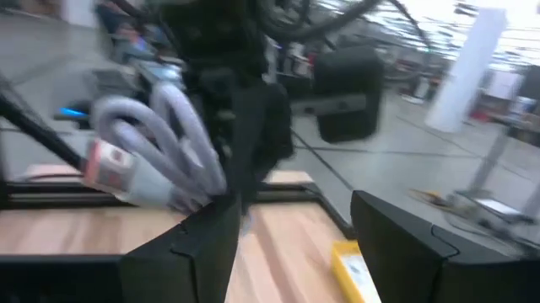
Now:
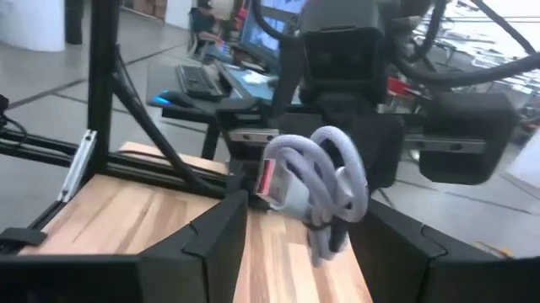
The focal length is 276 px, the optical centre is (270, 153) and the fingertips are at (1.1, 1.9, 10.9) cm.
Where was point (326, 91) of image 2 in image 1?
[206, 68]
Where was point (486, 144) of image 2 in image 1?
[366, 98]
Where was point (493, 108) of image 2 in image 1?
[360, 61]
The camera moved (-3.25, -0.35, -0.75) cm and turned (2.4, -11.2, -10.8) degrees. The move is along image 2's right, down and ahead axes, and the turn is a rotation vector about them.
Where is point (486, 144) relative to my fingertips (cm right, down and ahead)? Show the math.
In image 1: (366, 98)
Lens distortion: small
With the camera's turn undone = (366, 98) rotated by (-2.4, 11.2, 10.8) degrees = (439, 131)
Parallax in x = 439 - 486 = -47 px
Pixels from centre = 439 - 270 = 169 px
Depth = (focal length * move right - pixels from centre * move ahead) / parallax = (276 * (-3.25) - 169 * (-0.75)) / (-47) = (-897 - (-126.75)) / (-47) = -770.25 / (-47) = 16.4 cm
Right of the camera ~ 13.0 cm
Down from the camera ~ -0.5 cm
From the fingertips = (right, down, depth) - fingertips = (13.0, -0.5, 16.4) - (1.1, 1.9, 10.9) = (11.9, -2.4, 5.5) cm
If I closed now, would that point be between the fingertips? no
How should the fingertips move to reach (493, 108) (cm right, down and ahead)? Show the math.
In image 1: (360, 61)
Lens distortion: small
With the camera's turn undone = (360, 61) rotated by (-2.4, 11.2, 10.8) degrees = (439, 91)
Parallax in x = 439 - 493 = -54 px
Pixels from centre = 439 - 270 = 169 px
Depth = (focal length * move right - pixels from centre * move ahead) / parallax = (276 * (-3.25) - 169 * (-0.75)) / (-54) = (-897 - (-126.75)) / (-54) = -770.25 / (-54) = 14.3 cm
Right of the camera = (x - centre x) * depth / focal length = (493 - 270) * 14.3 / 276 = 11.6 cm
Down from the camera = (y - centre y) * depth / focal length = (108 - 153) * 14.3 / 276 = -2.3 cm
From the fingertips = (right, down, depth) - fingertips = (11.6, -2.3, 14.3) - (1.1, 1.9, 10.9) = (10.5, -4.2, 3.4) cm
If I closed now, would that point be between the fingertips? no
